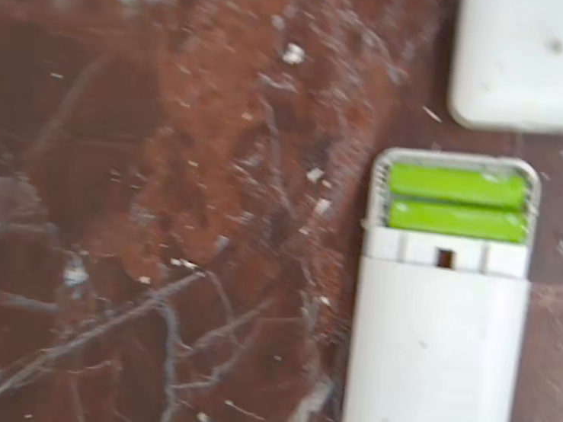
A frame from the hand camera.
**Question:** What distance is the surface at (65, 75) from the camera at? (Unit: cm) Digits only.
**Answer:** 21.9

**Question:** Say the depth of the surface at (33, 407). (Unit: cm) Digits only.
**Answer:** 22.1

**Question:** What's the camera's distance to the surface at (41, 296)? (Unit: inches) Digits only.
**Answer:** 8.7

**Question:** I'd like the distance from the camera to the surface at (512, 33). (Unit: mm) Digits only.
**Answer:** 165

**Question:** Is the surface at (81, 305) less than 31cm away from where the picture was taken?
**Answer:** yes

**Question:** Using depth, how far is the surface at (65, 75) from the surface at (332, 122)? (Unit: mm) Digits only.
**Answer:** 114

